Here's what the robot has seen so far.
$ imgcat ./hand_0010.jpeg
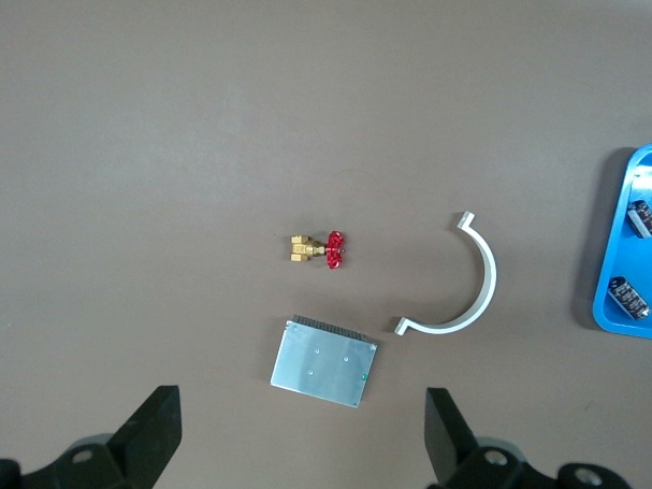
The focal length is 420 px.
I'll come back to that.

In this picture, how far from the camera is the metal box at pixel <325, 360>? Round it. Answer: 58 centimeters
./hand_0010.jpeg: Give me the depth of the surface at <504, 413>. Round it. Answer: 62 centimeters
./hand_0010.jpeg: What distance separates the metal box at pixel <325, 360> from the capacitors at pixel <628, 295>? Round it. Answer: 43 centimeters
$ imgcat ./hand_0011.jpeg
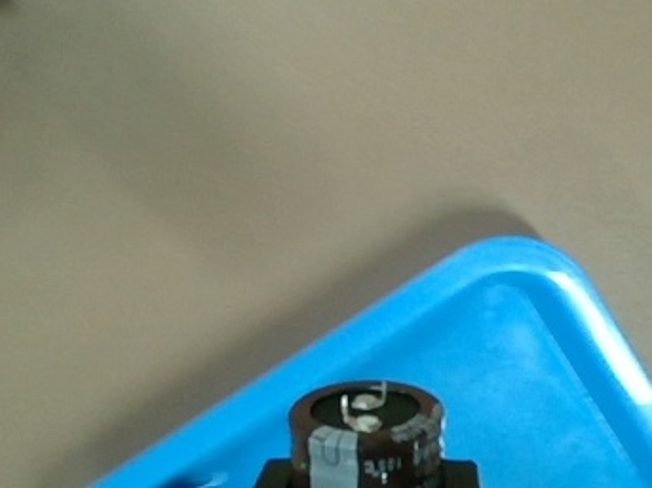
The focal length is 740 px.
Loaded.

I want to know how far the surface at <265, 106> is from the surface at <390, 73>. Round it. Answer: 5 centimeters
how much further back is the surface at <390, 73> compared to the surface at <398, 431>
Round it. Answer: 17 centimeters
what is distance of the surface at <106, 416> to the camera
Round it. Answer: 33 centimeters
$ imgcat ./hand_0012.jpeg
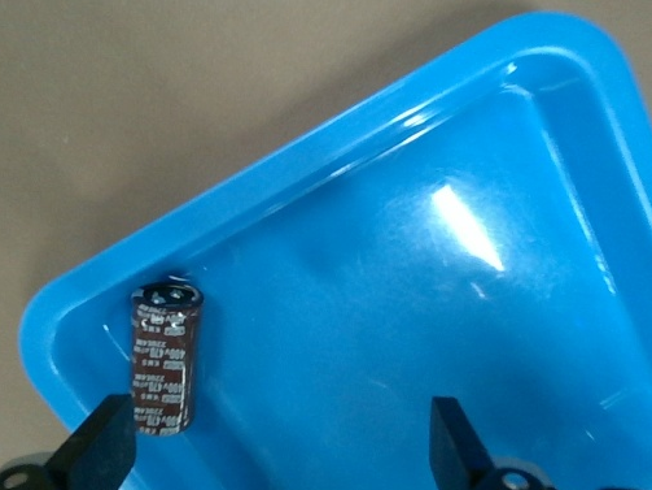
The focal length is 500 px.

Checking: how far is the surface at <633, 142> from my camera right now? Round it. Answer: 18 centimeters
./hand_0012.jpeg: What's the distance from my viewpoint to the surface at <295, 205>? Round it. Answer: 22 centimeters
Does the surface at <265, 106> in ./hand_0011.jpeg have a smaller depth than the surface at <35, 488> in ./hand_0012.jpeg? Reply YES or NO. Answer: NO
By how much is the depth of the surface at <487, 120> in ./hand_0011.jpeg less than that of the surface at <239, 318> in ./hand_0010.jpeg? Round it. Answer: 31 centimeters
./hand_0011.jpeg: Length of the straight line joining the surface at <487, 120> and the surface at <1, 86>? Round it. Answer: 20 centimeters
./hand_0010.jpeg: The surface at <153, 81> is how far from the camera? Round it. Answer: 58 centimeters
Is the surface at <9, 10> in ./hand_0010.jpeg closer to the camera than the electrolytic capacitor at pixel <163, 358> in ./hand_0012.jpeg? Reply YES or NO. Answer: NO
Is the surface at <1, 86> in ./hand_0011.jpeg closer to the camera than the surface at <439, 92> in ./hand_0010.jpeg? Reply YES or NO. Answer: YES
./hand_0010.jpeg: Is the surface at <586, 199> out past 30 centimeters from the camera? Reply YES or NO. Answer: YES
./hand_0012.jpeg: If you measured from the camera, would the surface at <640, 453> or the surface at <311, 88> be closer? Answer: the surface at <311, 88>
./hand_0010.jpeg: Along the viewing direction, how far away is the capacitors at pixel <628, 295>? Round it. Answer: 57 centimeters
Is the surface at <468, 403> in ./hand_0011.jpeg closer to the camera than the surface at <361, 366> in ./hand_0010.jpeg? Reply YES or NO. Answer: YES
